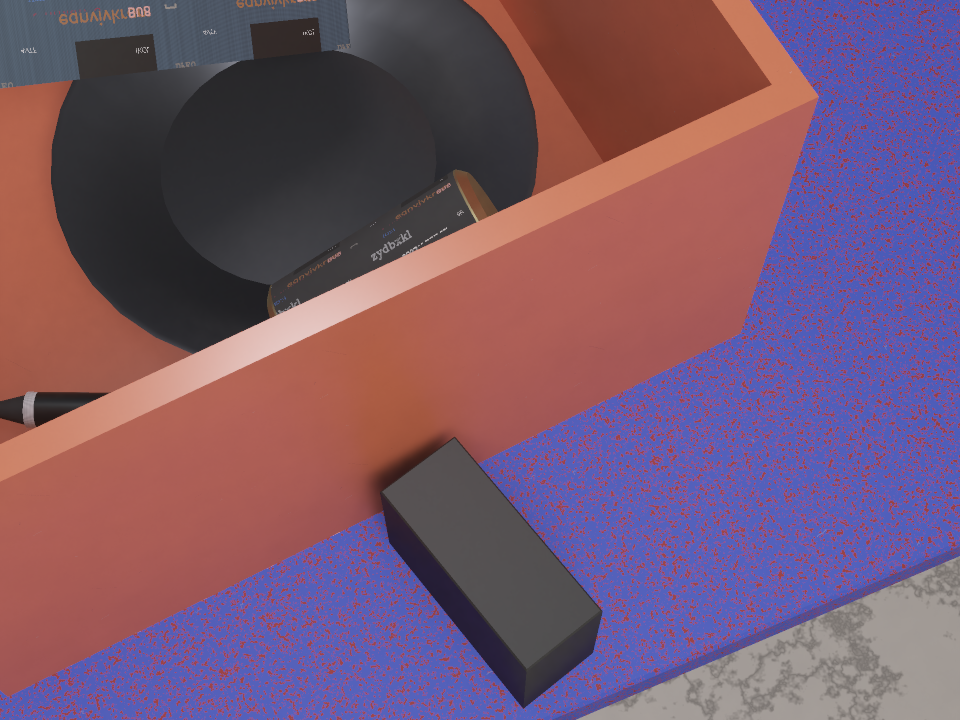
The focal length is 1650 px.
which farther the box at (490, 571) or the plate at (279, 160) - The plate
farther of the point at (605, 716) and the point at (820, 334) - The point at (605, 716)
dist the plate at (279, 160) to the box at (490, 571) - 280 millimetres
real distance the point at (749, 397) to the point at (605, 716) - 801 millimetres
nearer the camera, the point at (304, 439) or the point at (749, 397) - The point at (304, 439)
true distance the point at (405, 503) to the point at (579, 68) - 260 millimetres
